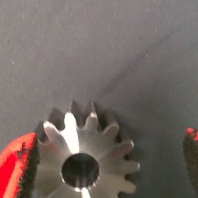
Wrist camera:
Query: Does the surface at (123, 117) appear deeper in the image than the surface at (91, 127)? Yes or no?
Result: yes
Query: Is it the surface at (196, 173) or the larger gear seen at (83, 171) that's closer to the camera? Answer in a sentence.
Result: The closer one is the surface at (196, 173).
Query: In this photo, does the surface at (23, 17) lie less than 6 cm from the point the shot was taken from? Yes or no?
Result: no
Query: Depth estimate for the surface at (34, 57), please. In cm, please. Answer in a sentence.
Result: I'd say 14.3 cm.
